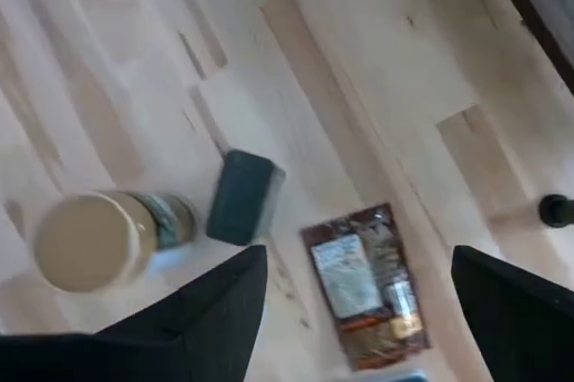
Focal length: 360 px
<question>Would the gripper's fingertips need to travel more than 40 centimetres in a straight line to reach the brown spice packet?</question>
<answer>no</answer>
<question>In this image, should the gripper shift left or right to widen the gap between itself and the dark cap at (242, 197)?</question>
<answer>right</answer>
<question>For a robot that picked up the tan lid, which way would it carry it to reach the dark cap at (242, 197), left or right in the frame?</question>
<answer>right</answer>
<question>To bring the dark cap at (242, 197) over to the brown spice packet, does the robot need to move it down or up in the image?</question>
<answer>down</answer>
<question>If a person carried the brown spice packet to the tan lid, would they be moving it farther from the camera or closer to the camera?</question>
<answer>closer</answer>
